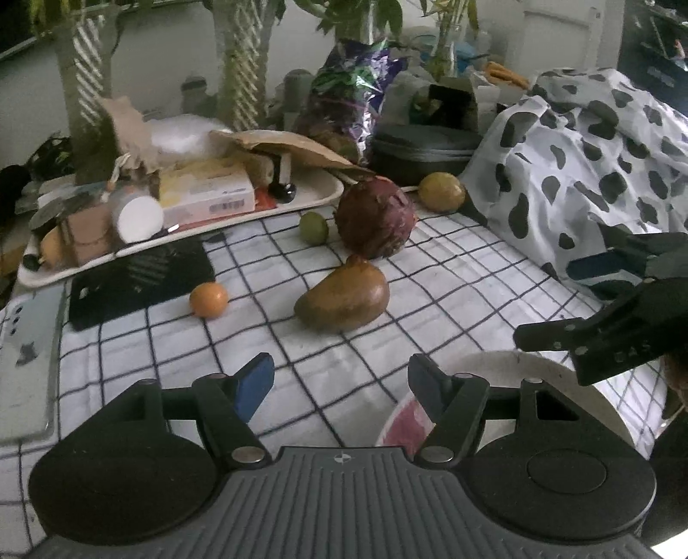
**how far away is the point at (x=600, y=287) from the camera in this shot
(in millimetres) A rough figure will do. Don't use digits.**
Three hundred one millimetres.

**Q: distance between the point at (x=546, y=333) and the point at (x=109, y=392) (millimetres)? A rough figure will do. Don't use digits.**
Two hundred eighty-nine millimetres.

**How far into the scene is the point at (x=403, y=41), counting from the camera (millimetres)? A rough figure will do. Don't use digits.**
Eight hundred seventy-three millimetres.

